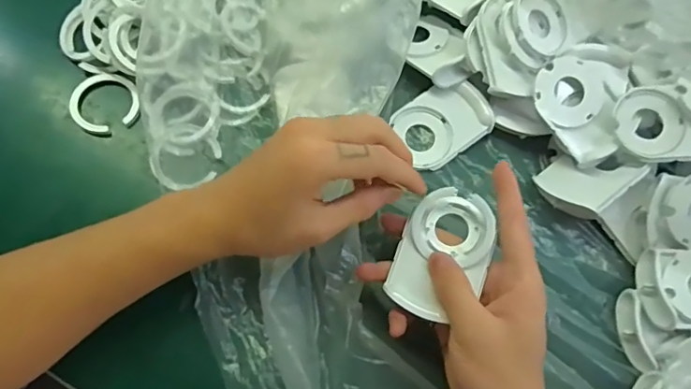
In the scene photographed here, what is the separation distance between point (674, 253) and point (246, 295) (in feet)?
1.004

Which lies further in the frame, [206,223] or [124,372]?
[124,372]

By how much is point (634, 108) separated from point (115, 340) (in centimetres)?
39.9

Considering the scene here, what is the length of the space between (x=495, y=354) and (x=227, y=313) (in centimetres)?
17.3

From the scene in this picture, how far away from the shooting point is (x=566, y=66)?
1.290 ft

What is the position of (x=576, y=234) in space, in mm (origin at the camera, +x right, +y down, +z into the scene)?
(177, 30, 398)

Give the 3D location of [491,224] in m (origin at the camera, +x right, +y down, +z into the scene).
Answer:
(0.090, 0.019, 0.322)

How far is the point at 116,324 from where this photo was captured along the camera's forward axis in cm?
33.7

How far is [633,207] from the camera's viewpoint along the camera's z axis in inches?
15.84

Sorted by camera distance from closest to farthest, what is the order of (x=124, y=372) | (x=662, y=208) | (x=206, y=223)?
(x=206, y=223) < (x=124, y=372) < (x=662, y=208)

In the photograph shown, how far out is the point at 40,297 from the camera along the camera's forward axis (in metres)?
0.283

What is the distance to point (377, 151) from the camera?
294 millimetres

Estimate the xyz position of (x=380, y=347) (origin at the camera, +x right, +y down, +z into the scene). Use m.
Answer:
(0.023, 0.101, 0.344)

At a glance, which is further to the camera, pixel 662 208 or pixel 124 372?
pixel 662 208

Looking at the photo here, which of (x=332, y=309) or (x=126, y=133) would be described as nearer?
(x=332, y=309)

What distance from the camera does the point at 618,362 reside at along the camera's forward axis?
0.371 meters

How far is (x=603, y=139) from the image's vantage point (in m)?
0.396

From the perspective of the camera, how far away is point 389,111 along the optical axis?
1.396ft

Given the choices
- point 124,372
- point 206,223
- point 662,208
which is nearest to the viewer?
point 206,223

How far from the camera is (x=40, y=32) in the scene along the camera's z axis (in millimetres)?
422

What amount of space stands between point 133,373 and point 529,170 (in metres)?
0.325

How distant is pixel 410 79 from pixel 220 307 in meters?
0.237

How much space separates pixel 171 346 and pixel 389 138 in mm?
198
